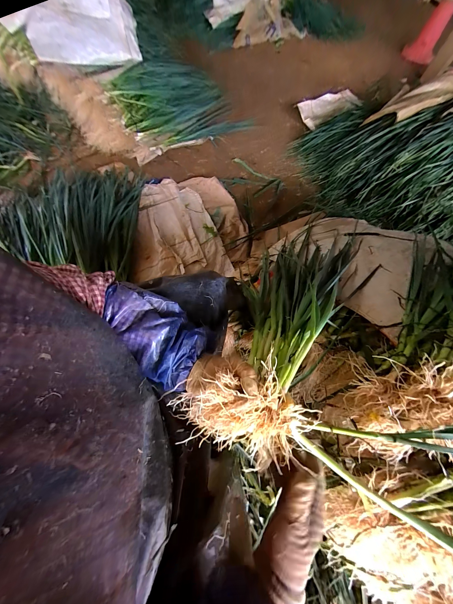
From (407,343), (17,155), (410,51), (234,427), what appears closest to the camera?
(234,427)

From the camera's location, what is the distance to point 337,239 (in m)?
0.721

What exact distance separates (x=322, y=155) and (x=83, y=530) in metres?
1.543

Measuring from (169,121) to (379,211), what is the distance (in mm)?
1193

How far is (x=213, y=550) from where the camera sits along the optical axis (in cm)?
34.3

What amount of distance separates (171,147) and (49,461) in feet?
4.483

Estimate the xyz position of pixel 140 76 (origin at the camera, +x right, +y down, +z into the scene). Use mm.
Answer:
(-455, -1189, 1133)

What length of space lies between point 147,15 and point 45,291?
1.655 meters

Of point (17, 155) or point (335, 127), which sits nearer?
point (17, 155)

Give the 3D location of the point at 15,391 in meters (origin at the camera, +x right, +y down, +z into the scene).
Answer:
(-0.164, 0.070, 0.167)

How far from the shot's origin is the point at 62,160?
1.039 metres

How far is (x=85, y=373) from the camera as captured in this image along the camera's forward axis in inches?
8.98

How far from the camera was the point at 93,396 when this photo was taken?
0.730 ft

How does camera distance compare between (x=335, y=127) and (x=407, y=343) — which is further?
(x=335, y=127)

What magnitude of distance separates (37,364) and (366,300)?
60.0 cm

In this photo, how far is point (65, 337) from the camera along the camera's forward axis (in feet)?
0.718

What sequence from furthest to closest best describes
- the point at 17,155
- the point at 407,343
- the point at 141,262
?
1. the point at 17,155
2. the point at 141,262
3. the point at 407,343

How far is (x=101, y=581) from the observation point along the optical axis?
0.161 m

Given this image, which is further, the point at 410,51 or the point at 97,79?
the point at 410,51

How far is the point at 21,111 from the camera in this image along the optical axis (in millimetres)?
1110

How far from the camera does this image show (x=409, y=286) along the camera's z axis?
545 millimetres

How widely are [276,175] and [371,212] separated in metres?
0.515

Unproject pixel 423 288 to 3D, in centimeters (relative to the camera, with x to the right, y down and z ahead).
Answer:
(45.8, -3.0, 50.0)
